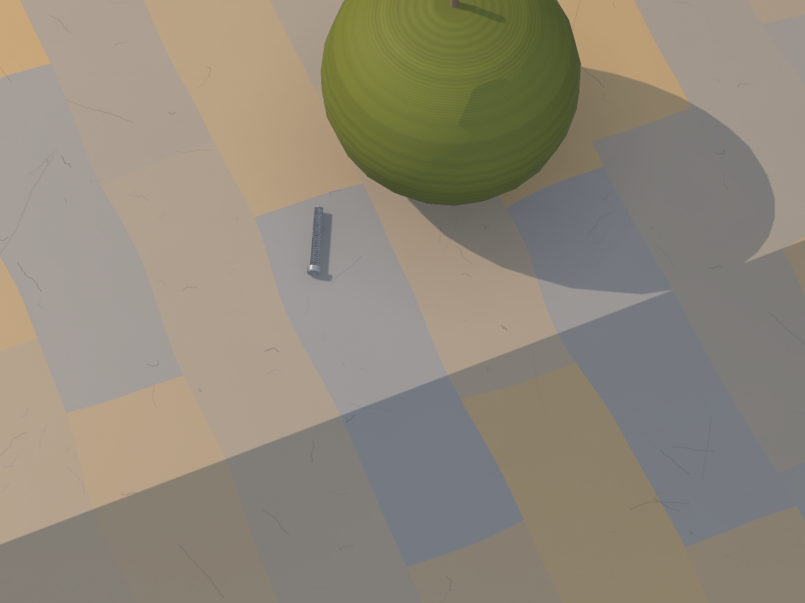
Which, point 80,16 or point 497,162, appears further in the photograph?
point 80,16

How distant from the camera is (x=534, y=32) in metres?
0.609

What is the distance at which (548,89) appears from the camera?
24.09 inches

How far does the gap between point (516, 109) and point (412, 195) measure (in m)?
0.048

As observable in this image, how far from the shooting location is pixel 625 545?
60.5 cm

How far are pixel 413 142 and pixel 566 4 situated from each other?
0.396 ft

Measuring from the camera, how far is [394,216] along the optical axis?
0.659 metres

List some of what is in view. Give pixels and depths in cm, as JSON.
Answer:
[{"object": "bolt", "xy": [316, 243], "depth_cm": 65.0}]

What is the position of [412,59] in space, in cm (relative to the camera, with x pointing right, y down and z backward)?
(0.3, -7.3, -60.2)

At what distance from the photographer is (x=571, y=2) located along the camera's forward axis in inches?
27.60

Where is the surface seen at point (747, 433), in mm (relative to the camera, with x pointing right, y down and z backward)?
(107, 41, -623)

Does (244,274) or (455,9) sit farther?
(244,274)

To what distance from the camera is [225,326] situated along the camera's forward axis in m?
0.639

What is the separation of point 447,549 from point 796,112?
19.9 centimetres

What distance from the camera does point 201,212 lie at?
0.659 metres

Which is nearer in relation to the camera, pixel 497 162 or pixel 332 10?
pixel 497 162

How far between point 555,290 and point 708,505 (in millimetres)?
87

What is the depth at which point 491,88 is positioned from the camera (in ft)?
1.973
